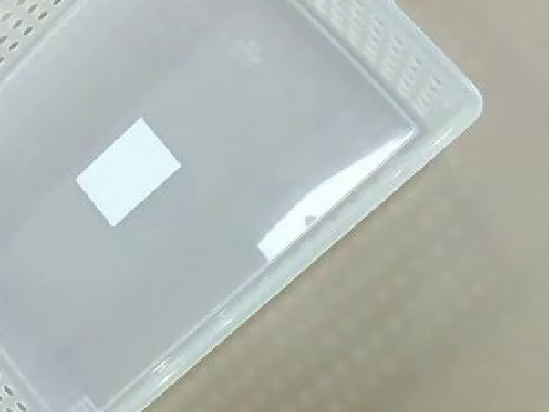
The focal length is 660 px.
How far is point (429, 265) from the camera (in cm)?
32.3
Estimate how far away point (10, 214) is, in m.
0.362
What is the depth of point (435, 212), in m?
0.321
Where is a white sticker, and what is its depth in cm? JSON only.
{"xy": [135, 164], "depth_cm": 34.7}
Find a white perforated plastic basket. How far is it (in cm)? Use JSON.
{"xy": [172, 92], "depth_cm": 34.0}
